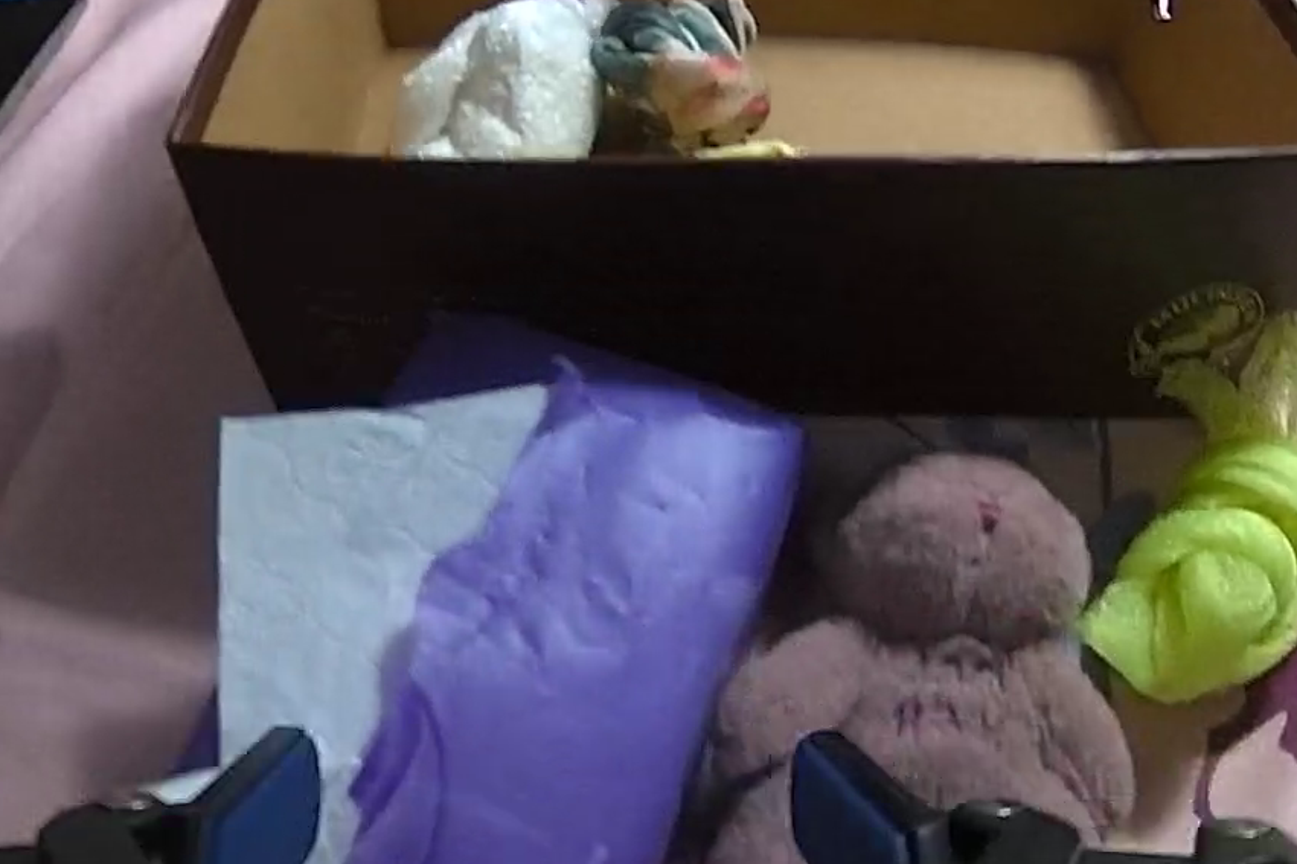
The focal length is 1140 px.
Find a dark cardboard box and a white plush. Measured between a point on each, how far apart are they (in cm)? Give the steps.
Dark cardboard box: at (1056, 105), depth ≈ 41.2 cm
White plush: at (506, 84), depth ≈ 35.3 cm
Offset across the image ≈ 21.9 cm
Depth offset = 41.2 − 35.3 = 5.9 cm
Straight-line distance = √(offset across the image² + depth offset²) = √(21.9² + 5.9²) = 22.7 cm
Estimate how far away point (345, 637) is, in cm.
22.8
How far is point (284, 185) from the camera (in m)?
0.26
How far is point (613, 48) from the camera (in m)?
0.36
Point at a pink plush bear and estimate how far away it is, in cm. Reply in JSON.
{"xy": [947, 662], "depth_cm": 24.3}
